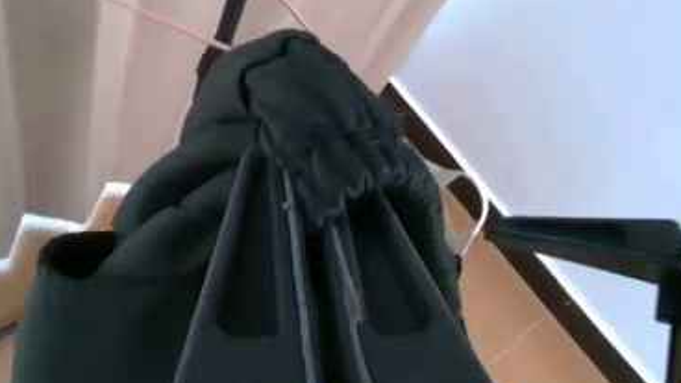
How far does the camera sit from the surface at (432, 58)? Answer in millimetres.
1717 mm.

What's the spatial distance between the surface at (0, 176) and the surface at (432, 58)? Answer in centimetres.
116.7 cm.

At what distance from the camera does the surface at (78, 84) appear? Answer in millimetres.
912 mm.

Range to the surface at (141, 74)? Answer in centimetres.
110.9 cm.

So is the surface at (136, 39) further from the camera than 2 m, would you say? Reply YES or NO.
NO.

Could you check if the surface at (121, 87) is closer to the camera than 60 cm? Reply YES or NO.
NO.

